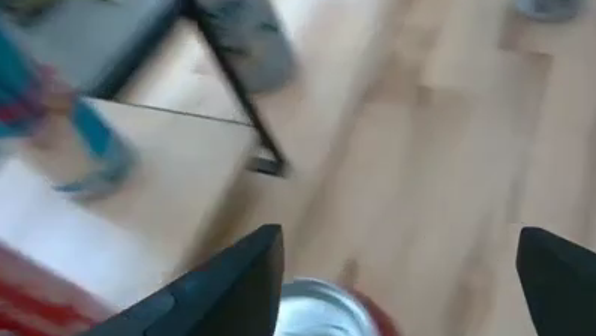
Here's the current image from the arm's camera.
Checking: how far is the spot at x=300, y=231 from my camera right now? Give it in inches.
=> The z-distance from the camera to the spot at x=300, y=231 is 12.5 in.
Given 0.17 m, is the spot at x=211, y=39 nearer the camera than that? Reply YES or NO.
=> NO
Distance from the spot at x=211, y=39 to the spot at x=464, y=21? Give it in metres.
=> The real-world distance between the spot at x=464, y=21 and the spot at x=211, y=39 is approximately 0.224 m.
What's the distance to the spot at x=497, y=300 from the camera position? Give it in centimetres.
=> The z-distance from the camera to the spot at x=497, y=300 is 24.8 cm.
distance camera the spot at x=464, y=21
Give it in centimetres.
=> The distance between the lens and the spot at x=464, y=21 is 38.1 cm.
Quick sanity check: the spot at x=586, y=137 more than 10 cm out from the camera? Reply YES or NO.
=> YES
